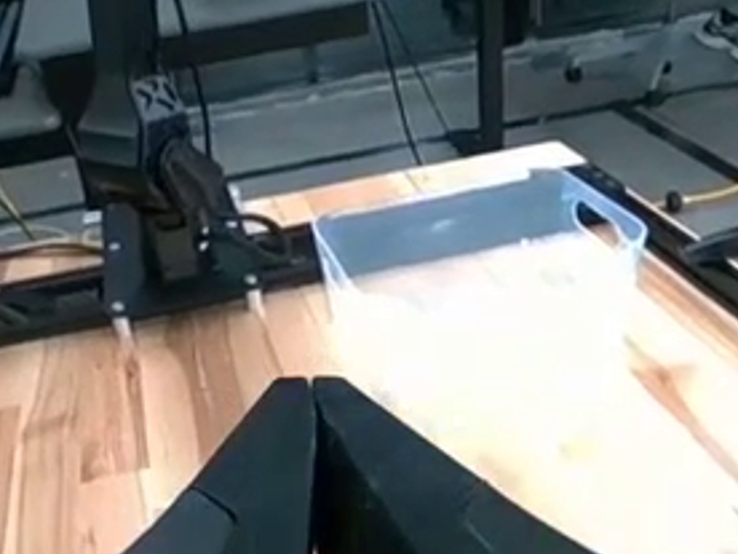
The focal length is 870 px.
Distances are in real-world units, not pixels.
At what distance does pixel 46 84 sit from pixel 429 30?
2984mm

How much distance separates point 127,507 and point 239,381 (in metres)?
0.130

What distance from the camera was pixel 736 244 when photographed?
0.657 meters

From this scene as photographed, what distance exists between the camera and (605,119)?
10.752ft

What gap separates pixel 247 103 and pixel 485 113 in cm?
122.1

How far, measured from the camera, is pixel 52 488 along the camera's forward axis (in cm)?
50.9

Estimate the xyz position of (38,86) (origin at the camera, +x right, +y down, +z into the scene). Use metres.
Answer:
(-0.418, -0.241, 1.042)

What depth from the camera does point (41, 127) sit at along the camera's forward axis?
0.958 meters

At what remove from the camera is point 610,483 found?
1.629 feet

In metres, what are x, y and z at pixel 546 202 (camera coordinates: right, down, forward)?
(0.137, -0.060, 0.715)

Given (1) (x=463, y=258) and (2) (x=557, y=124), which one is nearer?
(1) (x=463, y=258)

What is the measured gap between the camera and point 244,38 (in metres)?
0.991

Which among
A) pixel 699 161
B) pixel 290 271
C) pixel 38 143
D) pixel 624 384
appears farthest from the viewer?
pixel 699 161

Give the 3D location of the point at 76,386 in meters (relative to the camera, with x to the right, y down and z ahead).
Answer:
(-0.210, 0.079, 0.599)

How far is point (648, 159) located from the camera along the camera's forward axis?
9.661 ft

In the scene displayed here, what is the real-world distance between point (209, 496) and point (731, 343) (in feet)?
1.920

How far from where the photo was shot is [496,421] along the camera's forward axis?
54.5 centimetres

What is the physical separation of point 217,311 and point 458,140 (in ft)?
8.509

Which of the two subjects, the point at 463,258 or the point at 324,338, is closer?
the point at 324,338

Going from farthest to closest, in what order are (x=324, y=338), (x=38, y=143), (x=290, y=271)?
(x=38, y=143), (x=290, y=271), (x=324, y=338)

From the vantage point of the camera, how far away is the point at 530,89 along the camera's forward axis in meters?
3.587

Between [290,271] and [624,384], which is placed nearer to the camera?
[624,384]

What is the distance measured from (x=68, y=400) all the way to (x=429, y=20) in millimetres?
3412
